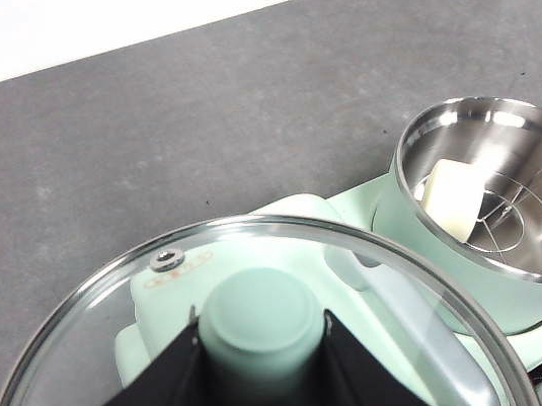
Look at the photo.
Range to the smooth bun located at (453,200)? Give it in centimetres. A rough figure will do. 32 cm, roughly.
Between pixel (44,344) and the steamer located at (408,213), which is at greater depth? the steamer located at (408,213)
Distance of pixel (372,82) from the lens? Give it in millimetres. About 584 mm.
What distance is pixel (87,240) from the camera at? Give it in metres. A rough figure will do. Depth: 0.43 m.
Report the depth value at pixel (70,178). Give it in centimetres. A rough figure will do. Roughly 47 cm.
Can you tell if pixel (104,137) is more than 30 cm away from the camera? yep
